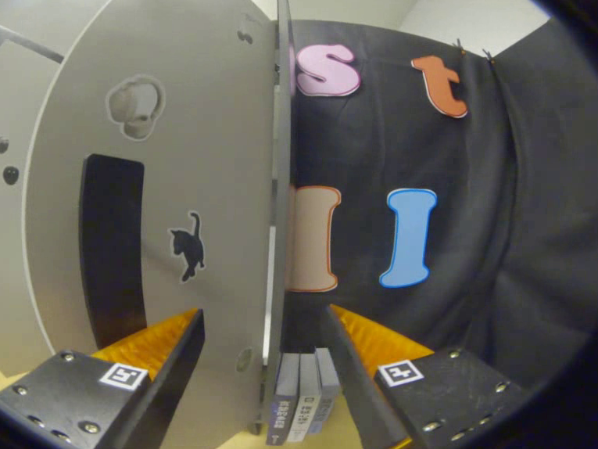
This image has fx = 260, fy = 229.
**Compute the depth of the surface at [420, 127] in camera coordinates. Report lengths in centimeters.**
61

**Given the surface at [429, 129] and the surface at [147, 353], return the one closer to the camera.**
surface at [147, 353]

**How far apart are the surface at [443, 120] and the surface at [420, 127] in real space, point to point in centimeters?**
10

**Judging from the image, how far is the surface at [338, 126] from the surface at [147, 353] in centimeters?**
66

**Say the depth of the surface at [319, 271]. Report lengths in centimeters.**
66

